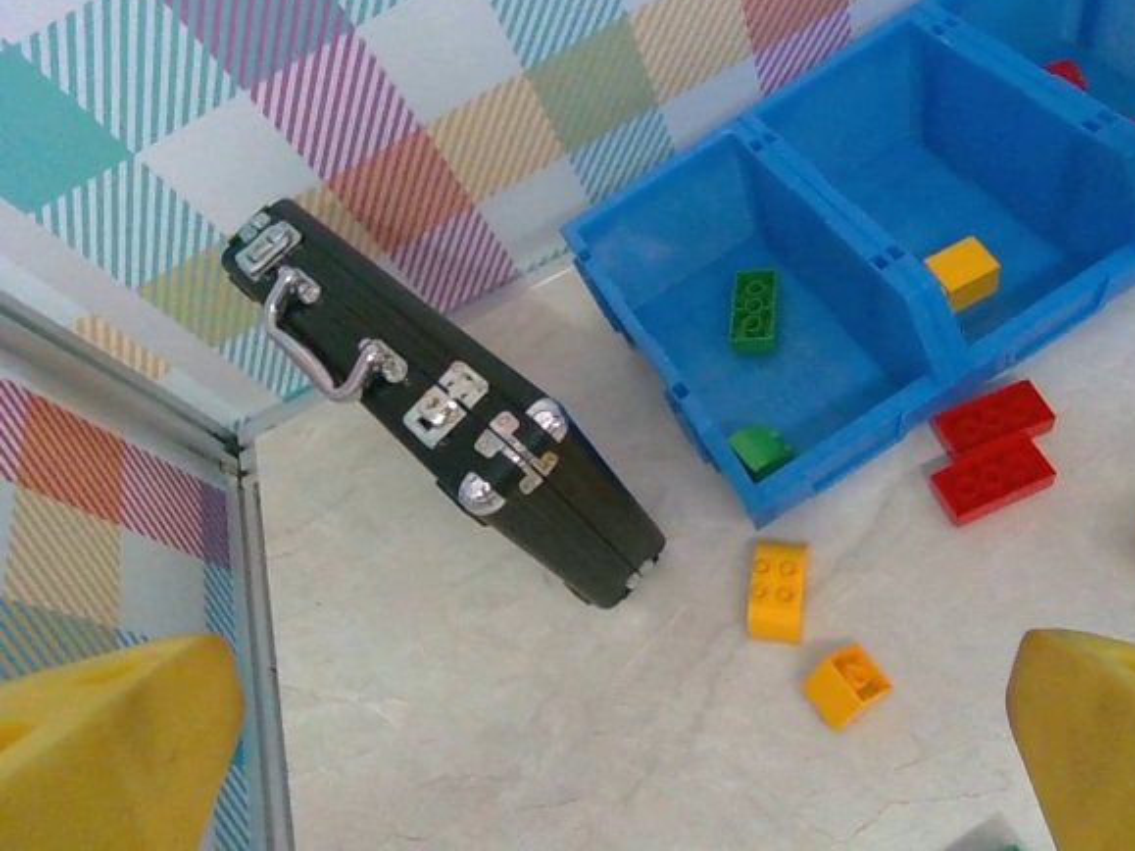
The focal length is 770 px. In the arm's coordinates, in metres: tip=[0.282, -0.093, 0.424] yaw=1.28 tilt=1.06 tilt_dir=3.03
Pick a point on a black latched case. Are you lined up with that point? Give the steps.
Black latched case: pixel (502, 450)
Where the gripper would land, going straight down: (842, 837)
Error right in the image ~ -0.114 m
Error up in the image ~ 0.147 m
Image right, in the arm's axes = (cos(yaw), sin(yaw)) = (cos(1.28), sin(1.28)) = (0.287, 0.958)
Image up, in the arm's axes = (-sin(yaw), cos(yaw)) = (-0.958, 0.287)
Move = error right * image right + error up * image up = -0.114 * (0.287, 0.958) + 0.147 * (-0.958, 0.287) = (-0.174, -0.067) m
New position = tip + move = (0.282, -0.093) + (-0.174, -0.067) = (0.108, -0.160) m
Distance to move = sqrt((-0.174)**2 + (-0.067)**2) = 0.186 m
Lined up (within 0.02 m)? 0.186 >= 0.02, so no
